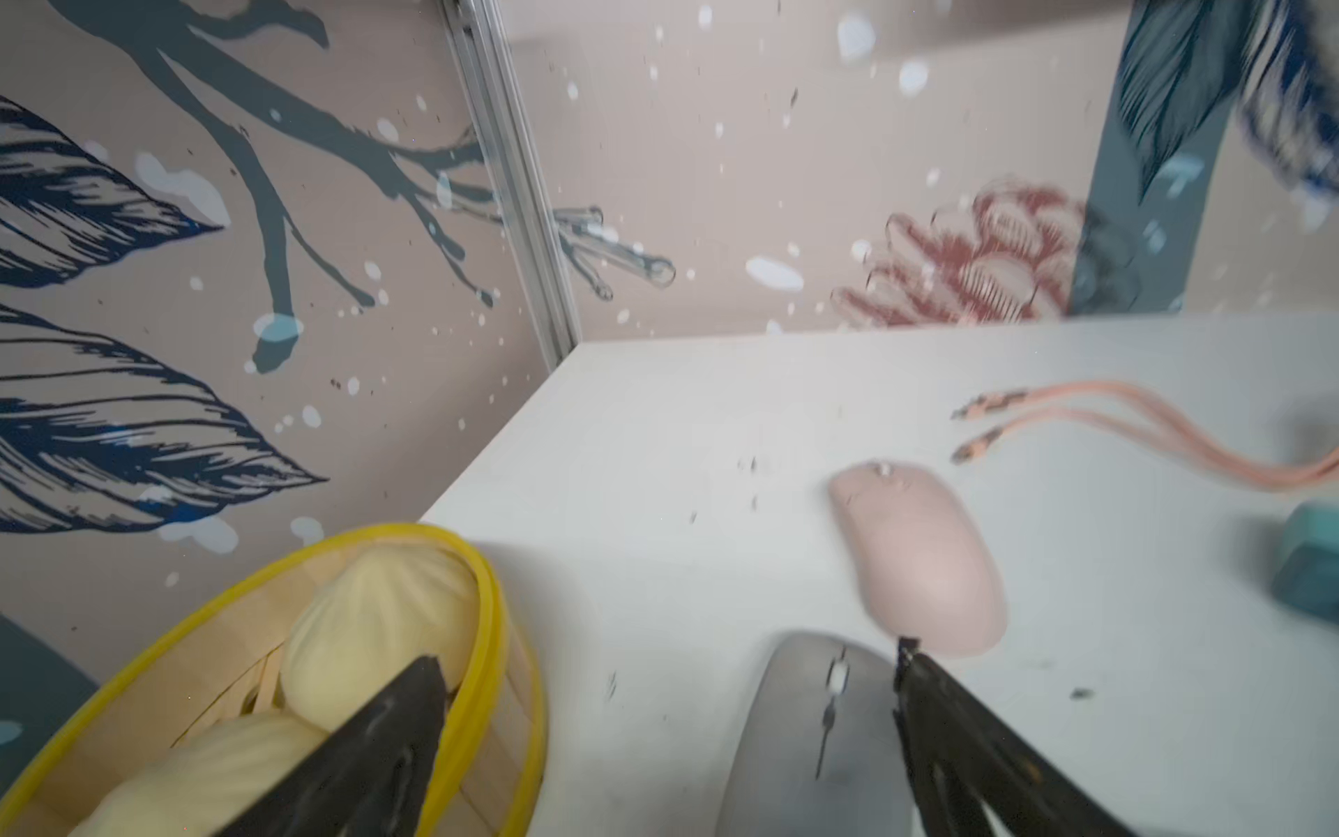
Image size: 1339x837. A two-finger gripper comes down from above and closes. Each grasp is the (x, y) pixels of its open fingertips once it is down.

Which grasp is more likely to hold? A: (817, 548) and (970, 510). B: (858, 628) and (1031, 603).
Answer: A

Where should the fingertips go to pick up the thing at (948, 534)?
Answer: [[817, 550], [999, 545]]

